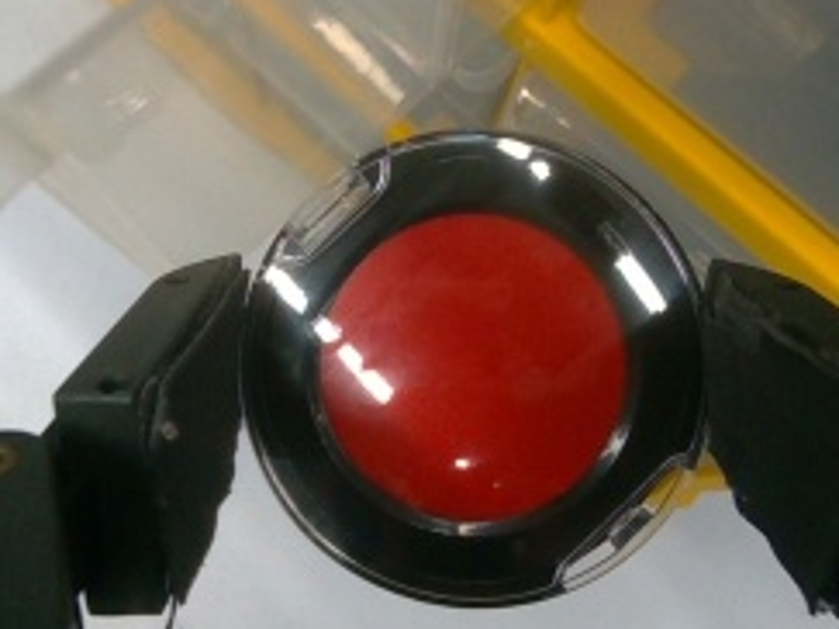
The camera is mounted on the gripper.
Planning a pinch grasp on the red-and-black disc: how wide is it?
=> 6 cm
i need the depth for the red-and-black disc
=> 9 cm
